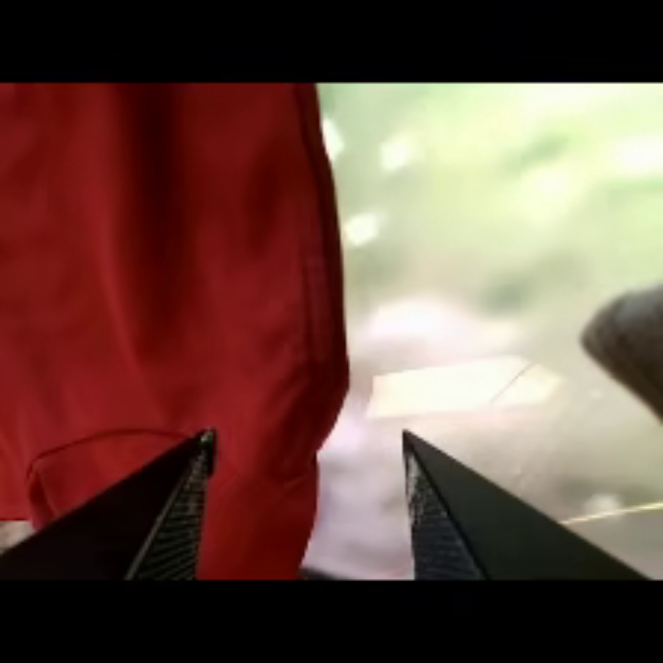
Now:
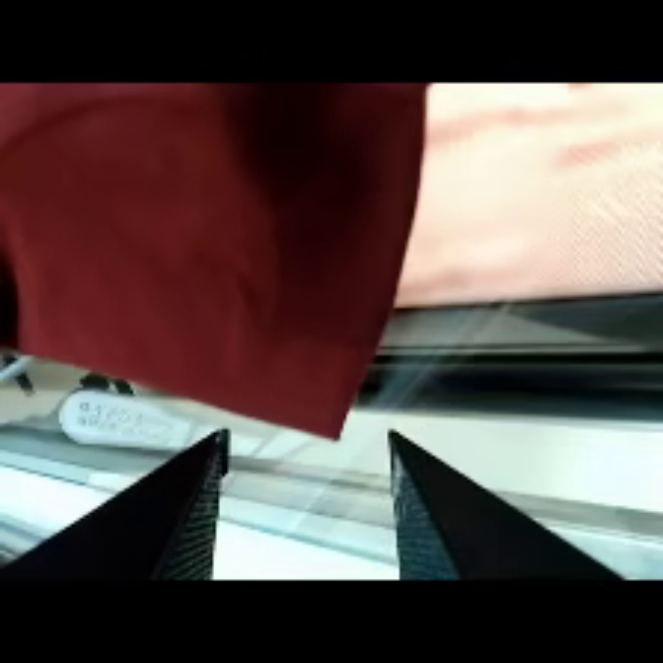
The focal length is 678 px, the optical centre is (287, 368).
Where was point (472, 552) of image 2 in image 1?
on the gripper
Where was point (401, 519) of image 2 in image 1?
on the gripper
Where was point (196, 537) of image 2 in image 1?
on the gripper
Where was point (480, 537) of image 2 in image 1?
on the gripper
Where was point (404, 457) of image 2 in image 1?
on the gripper
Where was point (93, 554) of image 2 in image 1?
on the gripper
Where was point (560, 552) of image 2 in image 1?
on the gripper
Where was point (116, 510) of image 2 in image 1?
on the gripper
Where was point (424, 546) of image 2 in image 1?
on the gripper
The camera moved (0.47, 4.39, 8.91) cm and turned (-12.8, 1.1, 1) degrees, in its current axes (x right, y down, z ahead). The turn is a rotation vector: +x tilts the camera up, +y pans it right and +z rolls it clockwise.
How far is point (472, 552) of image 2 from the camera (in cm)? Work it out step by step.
In image 1: it moves with the camera, so can't triangulate
Depth ≈ 10.9 cm
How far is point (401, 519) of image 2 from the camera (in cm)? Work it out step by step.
In image 1: it moves with the camera, so can't triangulate
Depth ≈ 15.1 cm
